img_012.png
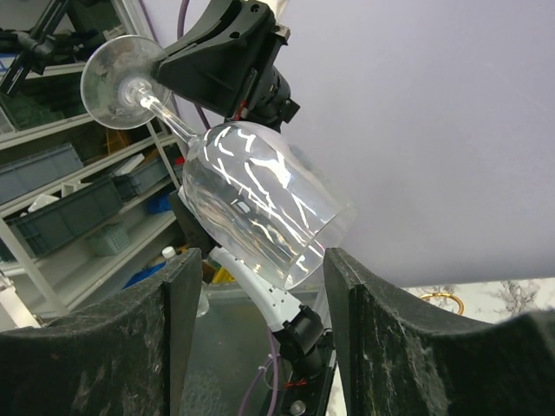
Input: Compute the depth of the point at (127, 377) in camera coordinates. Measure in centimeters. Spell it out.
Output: seven centimetres
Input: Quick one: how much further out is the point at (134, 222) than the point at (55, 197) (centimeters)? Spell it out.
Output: eighty-three centimetres
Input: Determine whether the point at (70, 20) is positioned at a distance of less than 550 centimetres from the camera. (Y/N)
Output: Y
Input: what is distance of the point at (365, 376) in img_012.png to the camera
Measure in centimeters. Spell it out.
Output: nine centimetres
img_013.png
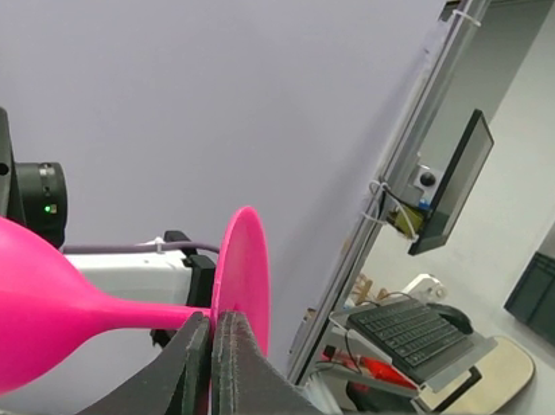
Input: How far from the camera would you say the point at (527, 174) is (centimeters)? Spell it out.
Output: three hundred ten centimetres
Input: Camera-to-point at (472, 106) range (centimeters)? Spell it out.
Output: three hundred seventy-nine centimetres
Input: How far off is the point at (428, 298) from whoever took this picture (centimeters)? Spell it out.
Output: one hundred fifty-four centimetres
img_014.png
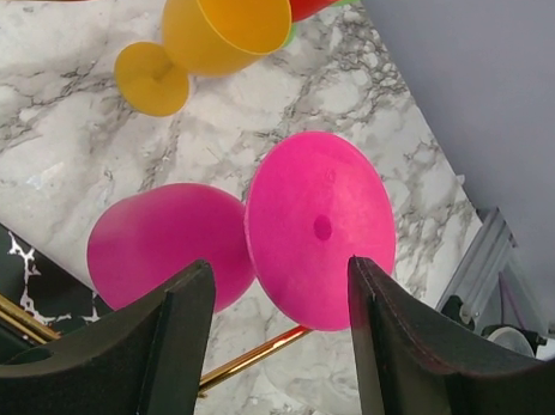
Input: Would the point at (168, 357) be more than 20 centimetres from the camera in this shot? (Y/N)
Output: N
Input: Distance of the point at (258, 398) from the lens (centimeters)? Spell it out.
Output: forty-eight centimetres
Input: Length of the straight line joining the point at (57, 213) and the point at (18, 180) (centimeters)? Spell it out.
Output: four centimetres
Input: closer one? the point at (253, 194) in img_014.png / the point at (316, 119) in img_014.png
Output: the point at (253, 194) in img_014.png
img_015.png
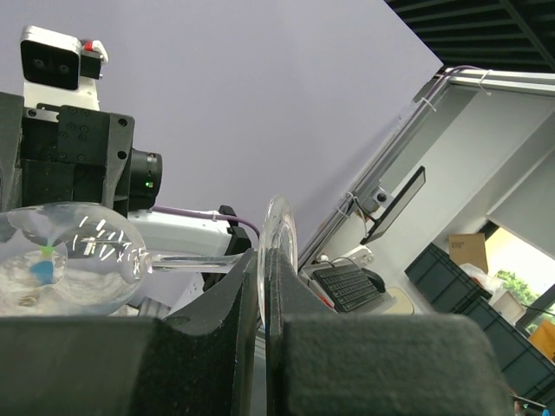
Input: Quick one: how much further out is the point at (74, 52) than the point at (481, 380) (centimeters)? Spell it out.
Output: twenty-five centimetres
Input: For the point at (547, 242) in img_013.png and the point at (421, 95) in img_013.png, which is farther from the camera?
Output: the point at (547, 242) in img_013.png
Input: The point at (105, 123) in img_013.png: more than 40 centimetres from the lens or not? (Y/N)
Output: Y
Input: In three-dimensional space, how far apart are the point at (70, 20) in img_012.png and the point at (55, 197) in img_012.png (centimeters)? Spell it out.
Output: one hundred sixty-eight centimetres
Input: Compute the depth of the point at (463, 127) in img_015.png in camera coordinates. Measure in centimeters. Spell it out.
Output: three hundred thirteen centimetres
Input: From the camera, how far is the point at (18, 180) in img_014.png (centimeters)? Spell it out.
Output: thirty-eight centimetres
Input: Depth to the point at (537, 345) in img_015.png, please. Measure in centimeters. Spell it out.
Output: two hundred five centimetres
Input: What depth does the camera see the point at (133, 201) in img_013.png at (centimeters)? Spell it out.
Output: eighty-one centimetres
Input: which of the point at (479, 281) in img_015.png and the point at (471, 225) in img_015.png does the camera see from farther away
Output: the point at (471, 225) in img_015.png
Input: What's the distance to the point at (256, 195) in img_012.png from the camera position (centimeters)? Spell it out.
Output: fifteen centimetres
